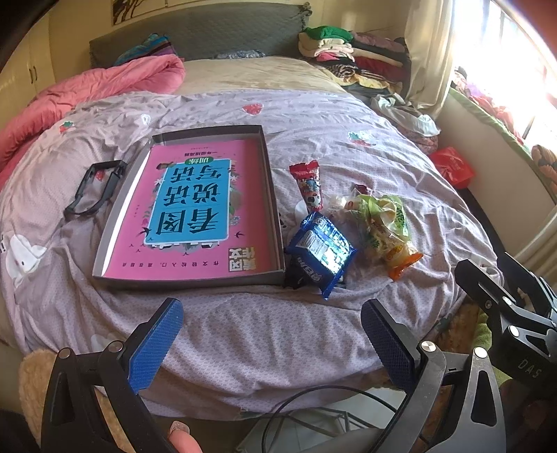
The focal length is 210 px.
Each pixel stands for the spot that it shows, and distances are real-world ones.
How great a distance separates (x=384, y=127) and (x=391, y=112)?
922mm

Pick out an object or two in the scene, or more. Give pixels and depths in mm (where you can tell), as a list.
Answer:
- red candy stick pack [310, 184]: 252 mm
- blue cookie pack [322, 251]: 210 mm
- pink quilt [87, 90]
- cable [313, 389]
- shallow grey box [104, 240]: 212 mm

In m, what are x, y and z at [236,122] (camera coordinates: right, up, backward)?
(-0.085, 0.262, -0.430)

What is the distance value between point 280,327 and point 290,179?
0.717 ft

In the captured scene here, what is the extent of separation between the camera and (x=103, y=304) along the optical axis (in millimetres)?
180

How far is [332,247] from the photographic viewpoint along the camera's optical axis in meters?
0.219

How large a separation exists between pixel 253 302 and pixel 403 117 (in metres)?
1.497

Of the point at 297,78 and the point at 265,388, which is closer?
the point at 265,388

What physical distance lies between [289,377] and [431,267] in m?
0.245

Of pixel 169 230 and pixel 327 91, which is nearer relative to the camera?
pixel 169 230

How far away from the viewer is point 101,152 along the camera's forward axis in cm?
33.2

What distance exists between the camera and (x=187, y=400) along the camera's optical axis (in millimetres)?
175

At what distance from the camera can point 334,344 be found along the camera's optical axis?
0.206 meters

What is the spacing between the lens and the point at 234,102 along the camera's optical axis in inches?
20.65

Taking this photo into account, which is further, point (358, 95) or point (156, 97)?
point (358, 95)

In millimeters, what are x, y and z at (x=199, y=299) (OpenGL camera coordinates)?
(-79, -65, -211)

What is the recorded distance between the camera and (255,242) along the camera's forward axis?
255mm

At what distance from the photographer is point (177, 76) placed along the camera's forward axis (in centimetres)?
67.7
